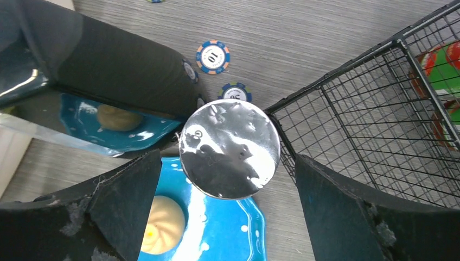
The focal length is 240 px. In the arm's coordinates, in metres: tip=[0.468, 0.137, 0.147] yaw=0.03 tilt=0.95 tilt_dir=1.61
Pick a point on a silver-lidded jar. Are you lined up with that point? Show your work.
Silver-lidded jar: pixel (229, 149)
Spot straight below the gripper: (226, 157)
Gap right in the picture ≈ 0.002 m
Gap up in the picture ≈ 0.005 m
Picture right, in the arm's axes = (cos(yaw), sin(yaw)) = (cos(0.03), sin(0.03)) = (1.000, 0.030)
Picture up, in the arm's axes = (-sin(yaw), cos(yaw)) = (-0.030, 1.000)
Move = gap right · picture right + gap up · picture up = 0.002 · (1.000, 0.030) + 0.005 · (-0.030, 1.000) = (0.002, 0.005) m
Goal = tip + move = (0.468, 0.137) + (0.002, 0.005) = (0.470, 0.142) m
Distance to move = √(0.002² + 0.005²) = 0.005 m
Lined up (within 0.02 m)? 0.005 < 0.02, so yes
